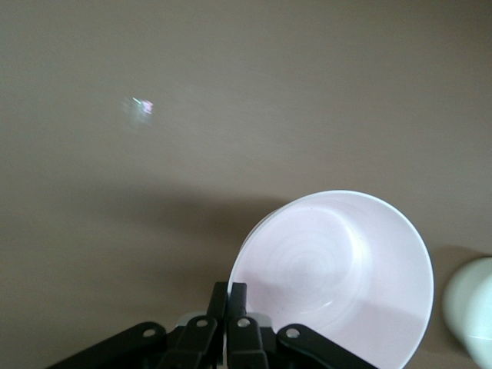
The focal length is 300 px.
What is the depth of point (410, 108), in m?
0.296
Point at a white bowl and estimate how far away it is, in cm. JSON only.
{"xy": [335, 263], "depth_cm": 18.8}
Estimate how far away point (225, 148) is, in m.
0.286
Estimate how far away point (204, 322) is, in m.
0.117
